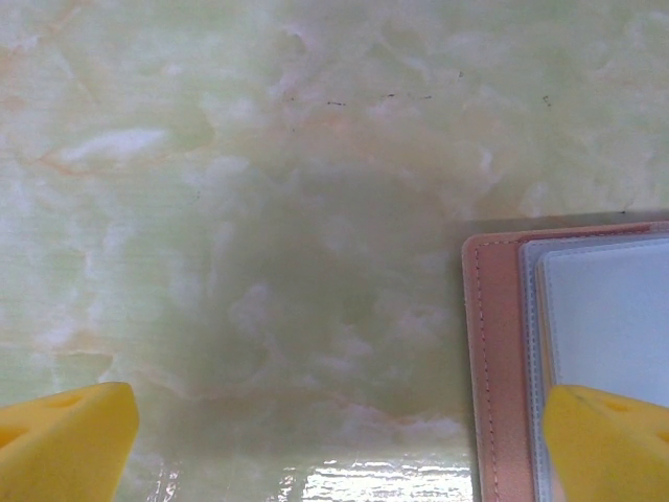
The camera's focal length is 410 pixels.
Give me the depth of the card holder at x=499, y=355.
12.3cm.
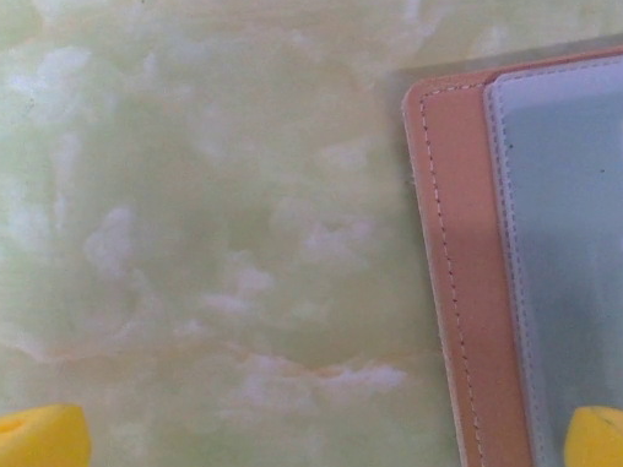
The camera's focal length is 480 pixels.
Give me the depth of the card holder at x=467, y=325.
9.9cm.
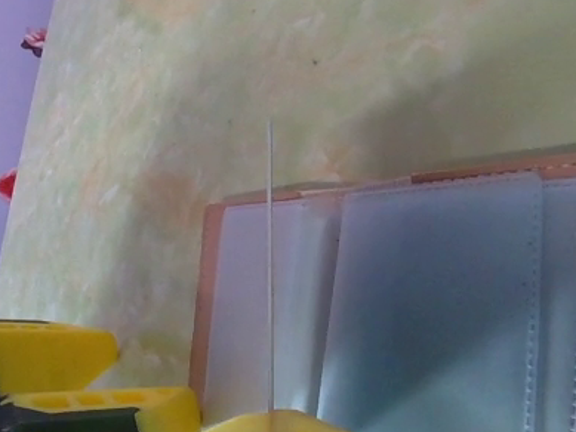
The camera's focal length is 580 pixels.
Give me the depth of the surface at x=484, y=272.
12.2cm.
